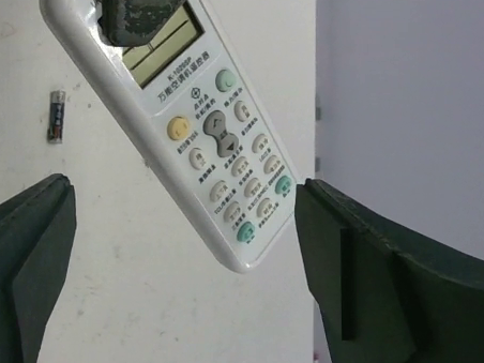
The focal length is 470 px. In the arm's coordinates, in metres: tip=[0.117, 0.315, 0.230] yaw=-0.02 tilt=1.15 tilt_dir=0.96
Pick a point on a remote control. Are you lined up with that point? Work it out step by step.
Remote control: at (175, 91)
Spot straight below the gripper: (176, 176)
Gap right in the image ≈ -0.005 m
Gap up in the image ≈ 0.027 m
Image right, in the arm's axes = (cos(yaw), sin(yaw)) = (cos(-0.02), sin(-0.02)) = (1.000, -0.020)
Image up, in the arm's axes = (-sin(yaw), cos(yaw)) = (0.020, 1.000)
Move = gap right × image right + gap up × image up = -0.005 × (1.000, -0.020) + 0.027 × (0.020, 1.000) = (-0.004, 0.027) m
Goal = tip + move = (0.117, 0.315) + (-0.004, 0.027) = (0.113, 0.342) m
Distance to move = √((-0.004)² + 0.027²) = 0.027 m
Lined up (within 0.02 m)? 0.027 ≥ 0.02, so no
